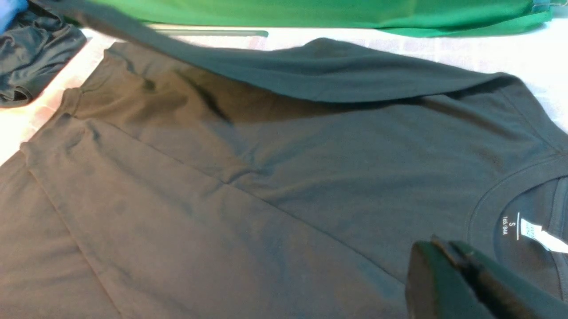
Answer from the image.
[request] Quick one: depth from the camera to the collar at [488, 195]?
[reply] About 39.5 centimeters
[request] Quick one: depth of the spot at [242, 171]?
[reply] About 46.6 centimeters
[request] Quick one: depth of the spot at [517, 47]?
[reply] About 52.8 centimeters
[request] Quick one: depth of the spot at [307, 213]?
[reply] About 41.7 centimeters
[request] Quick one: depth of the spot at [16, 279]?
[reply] About 42.3 centimeters
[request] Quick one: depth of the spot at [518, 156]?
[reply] About 41.8 centimeters
